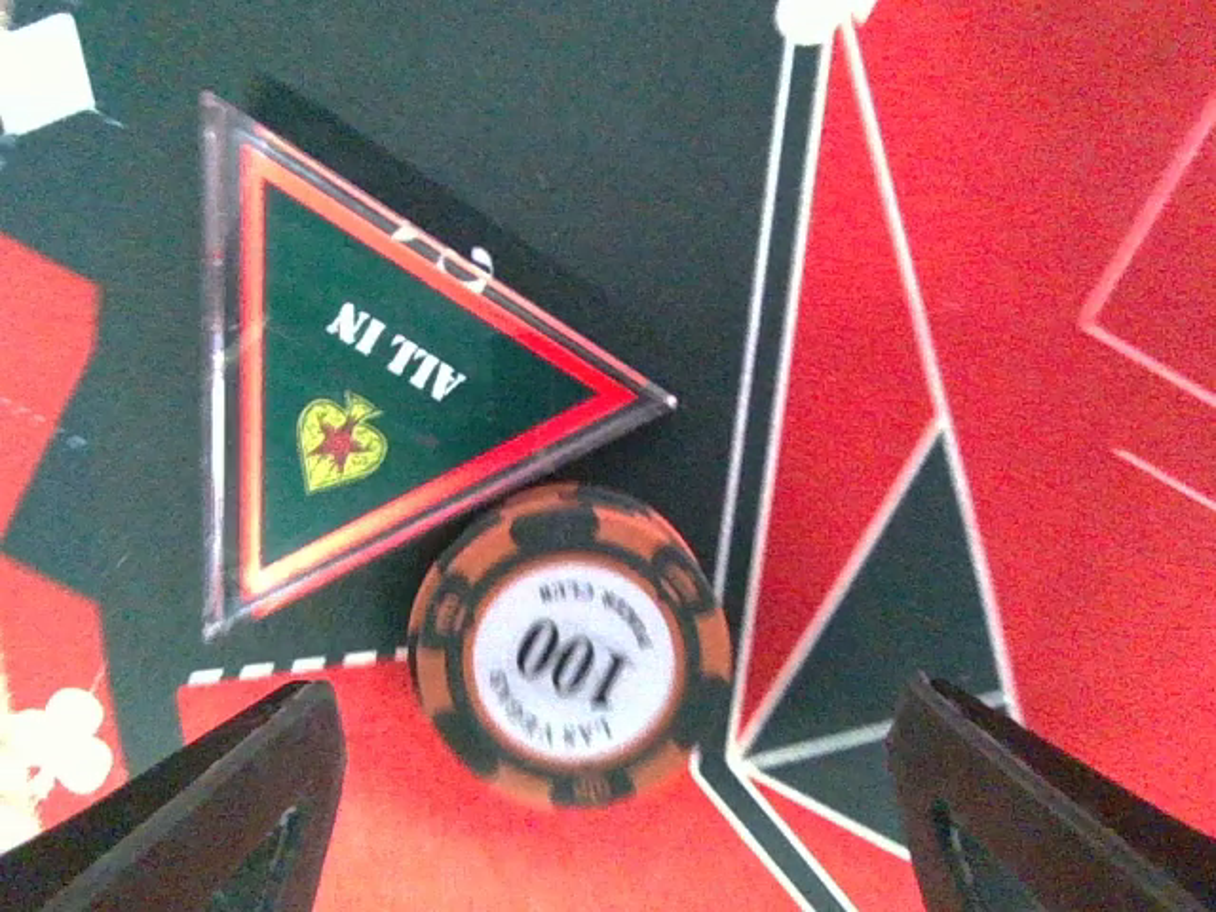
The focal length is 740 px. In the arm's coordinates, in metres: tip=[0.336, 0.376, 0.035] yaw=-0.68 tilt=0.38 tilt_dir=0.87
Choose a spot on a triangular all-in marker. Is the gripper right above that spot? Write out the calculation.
Triangular all-in marker: at (390, 390)
Going straight down, the gripper lands at: (616, 721)
Offset right in the picture ≈ -0.031 m
Offset up in the picture ≈ 0.043 m
Picture right, in the arm's axes = (cos(yaw), sin(yaw)) = (cos(-0.68), sin(-0.68)) = (0.778, -0.629)
Picture up, in the arm's axes = (-sin(yaw), cos(yaw)) = (0.629, 0.778)
Move = offset right * picture right + offset up * picture up = -0.031 * (0.778, -0.629) + 0.043 * (0.629, 0.778) = (0.003, 0.053) m
New position = tip + move = (0.336, 0.376) + (0.003, 0.053) = (0.339, 0.429) m
Distance to move = sqrt(0.003^2 + 0.053^2) = 0.053 m
Lined up (within 0.02 m)? 0.053 >= 0.02, so no
